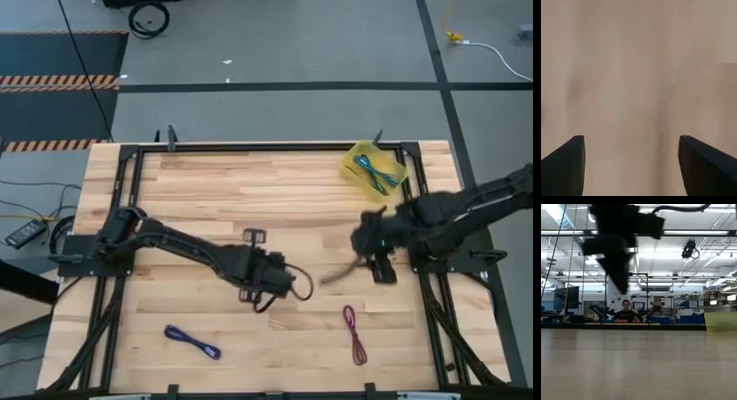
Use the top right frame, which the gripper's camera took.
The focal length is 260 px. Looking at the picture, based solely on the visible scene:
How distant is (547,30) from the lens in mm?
255

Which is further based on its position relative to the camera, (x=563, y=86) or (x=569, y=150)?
(x=563, y=86)

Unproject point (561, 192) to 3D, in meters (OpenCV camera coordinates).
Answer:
(-0.020, 0.025, 0.067)

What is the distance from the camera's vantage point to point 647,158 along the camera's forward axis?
248 millimetres

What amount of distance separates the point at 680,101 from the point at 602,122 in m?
0.076

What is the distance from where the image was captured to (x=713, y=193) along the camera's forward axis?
82 millimetres

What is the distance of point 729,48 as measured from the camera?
25.4 cm

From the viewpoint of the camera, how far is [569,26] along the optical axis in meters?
0.255

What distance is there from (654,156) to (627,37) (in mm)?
115

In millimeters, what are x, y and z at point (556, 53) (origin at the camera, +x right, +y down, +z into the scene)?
(-81, -44, 254)

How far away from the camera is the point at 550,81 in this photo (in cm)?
25.2

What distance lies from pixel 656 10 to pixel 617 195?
0.180m

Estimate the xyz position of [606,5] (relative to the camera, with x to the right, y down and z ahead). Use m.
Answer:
(-0.032, -0.091, 0.257)

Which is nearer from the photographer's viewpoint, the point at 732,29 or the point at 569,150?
the point at 569,150

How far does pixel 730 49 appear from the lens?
10.02 inches

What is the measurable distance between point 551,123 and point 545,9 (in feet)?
0.375

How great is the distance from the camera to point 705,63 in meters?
0.253

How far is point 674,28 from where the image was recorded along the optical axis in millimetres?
255

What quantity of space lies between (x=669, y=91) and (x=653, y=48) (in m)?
0.044

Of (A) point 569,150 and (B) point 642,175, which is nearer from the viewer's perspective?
(A) point 569,150

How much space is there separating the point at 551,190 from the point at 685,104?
202mm
